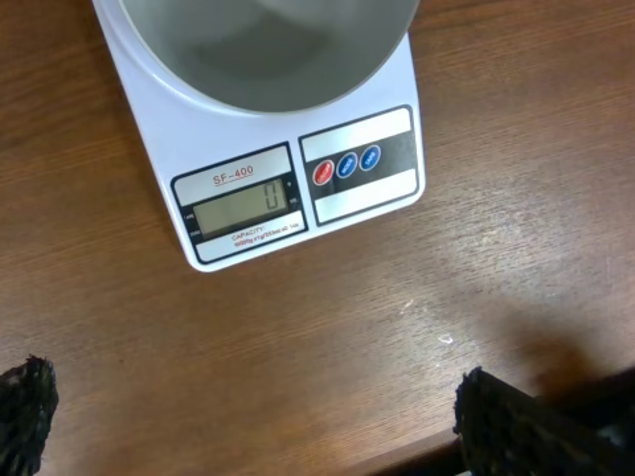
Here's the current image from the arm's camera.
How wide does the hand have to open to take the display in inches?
0.8 in
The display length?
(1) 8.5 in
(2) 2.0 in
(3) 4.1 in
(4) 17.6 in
(2) 2.0 in
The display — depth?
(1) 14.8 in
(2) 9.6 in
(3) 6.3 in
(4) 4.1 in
(2) 9.6 in
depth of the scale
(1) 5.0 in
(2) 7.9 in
(2) 7.9 in
